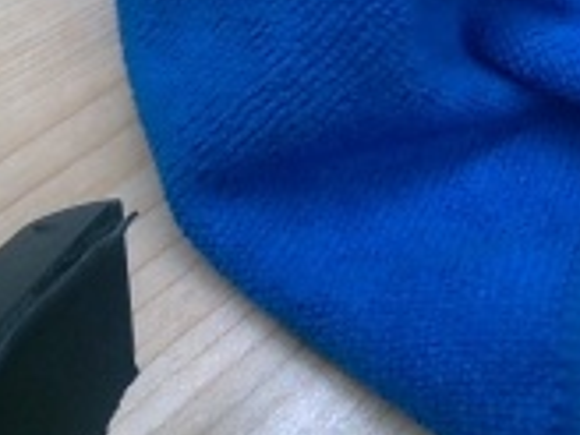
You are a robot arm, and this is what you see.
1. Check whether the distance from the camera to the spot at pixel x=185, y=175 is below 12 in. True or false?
True
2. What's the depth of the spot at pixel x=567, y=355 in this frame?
Roughly 4.6 in
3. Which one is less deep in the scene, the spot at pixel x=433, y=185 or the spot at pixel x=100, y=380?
The spot at pixel x=100, y=380
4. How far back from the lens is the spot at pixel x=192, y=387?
Roughly 5.2 in
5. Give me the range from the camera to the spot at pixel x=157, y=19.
Roughly 5.6 in
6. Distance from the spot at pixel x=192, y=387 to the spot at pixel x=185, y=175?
Roughly 1.5 in
